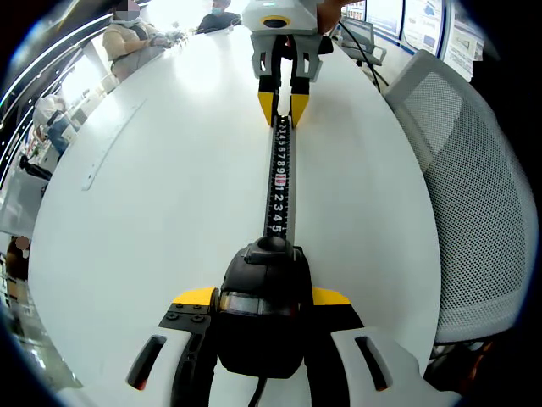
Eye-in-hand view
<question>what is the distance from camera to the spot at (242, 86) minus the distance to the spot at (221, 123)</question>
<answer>48 mm</answer>
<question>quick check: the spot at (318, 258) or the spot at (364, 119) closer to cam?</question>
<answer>The spot at (318, 258)</answer>
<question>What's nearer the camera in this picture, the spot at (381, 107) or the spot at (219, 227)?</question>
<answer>The spot at (219, 227)</answer>
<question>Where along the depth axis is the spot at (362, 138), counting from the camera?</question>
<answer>217 mm</answer>
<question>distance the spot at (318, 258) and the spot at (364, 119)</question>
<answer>236 mm</answer>
